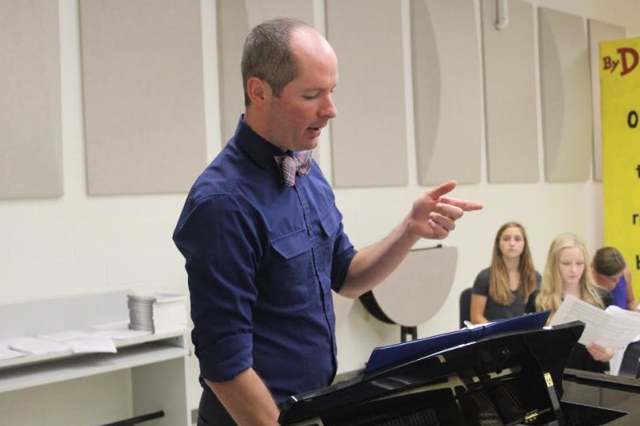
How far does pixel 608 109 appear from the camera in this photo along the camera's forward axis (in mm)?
6663

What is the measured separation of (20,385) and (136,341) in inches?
22.1

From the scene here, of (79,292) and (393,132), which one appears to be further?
(393,132)

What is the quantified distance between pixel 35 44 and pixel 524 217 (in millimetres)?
4343

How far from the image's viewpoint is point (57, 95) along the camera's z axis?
3715mm

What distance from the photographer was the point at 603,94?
264 inches

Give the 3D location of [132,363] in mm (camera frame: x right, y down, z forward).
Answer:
(-855, 688, 3462)

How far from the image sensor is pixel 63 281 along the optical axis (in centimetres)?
372

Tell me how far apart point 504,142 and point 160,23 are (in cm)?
338

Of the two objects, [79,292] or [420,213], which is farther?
[79,292]

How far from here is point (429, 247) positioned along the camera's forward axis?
555 cm

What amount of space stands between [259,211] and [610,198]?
5635 millimetres

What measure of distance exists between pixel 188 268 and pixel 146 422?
2649mm

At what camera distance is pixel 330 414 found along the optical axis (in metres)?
1.29

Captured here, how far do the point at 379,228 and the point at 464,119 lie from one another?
132 cm

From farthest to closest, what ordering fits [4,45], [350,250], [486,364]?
[4,45]
[350,250]
[486,364]

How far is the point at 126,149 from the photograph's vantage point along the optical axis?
13.0 ft

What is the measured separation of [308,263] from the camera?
5.65 feet

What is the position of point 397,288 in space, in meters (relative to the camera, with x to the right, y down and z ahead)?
(0.52, 0.51, 5.15)

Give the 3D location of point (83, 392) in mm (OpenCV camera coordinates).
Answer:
(-1192, 907, 3815)

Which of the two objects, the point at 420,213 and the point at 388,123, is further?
the point at 388,123

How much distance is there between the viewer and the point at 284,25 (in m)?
1.59

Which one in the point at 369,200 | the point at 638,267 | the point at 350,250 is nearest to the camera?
the point at 350,250
